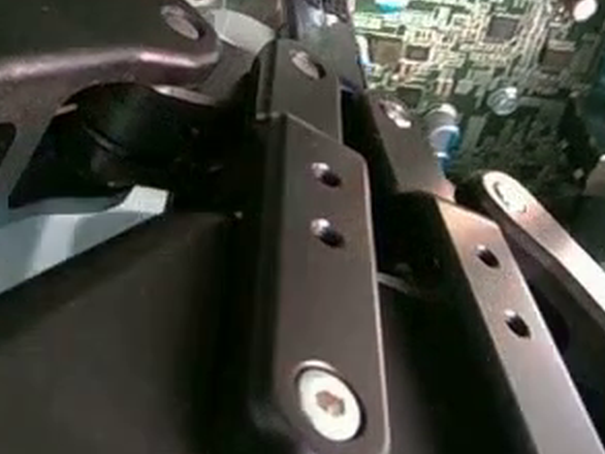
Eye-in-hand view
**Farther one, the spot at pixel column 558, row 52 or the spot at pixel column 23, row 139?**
The spot at pixel column 558, row 52 is further away.

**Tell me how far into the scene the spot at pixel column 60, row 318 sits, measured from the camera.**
It's 7.0 centimetres away.

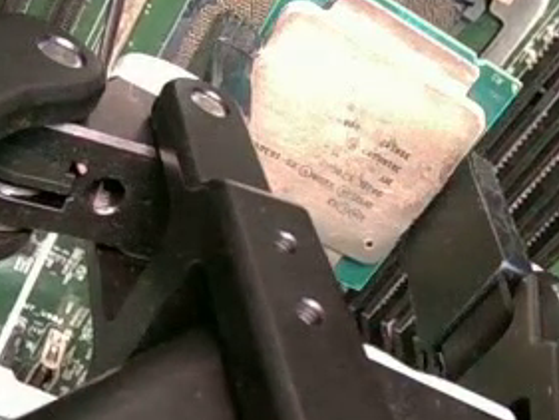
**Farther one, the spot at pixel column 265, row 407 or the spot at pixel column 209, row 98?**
The spot at pixel column 209, row 98 is further away.

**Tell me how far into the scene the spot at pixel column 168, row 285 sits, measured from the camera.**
It's 9.7 centimetres away.

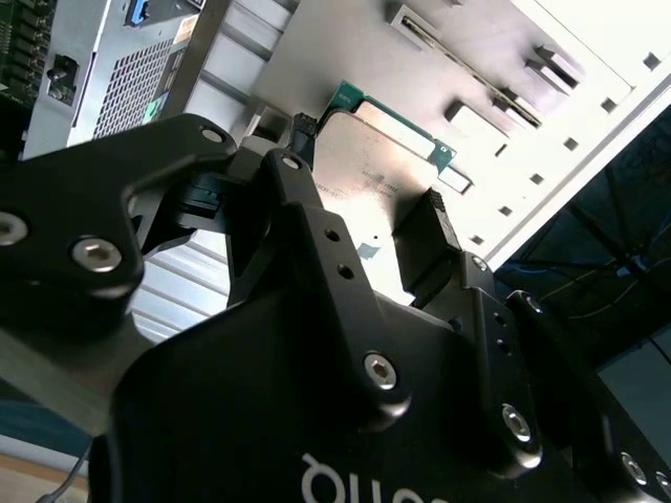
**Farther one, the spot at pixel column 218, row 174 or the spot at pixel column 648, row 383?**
The spot at pixel column 648, row 383 is further away.

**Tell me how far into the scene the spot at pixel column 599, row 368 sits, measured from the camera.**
It's 127.2 centimetres away.

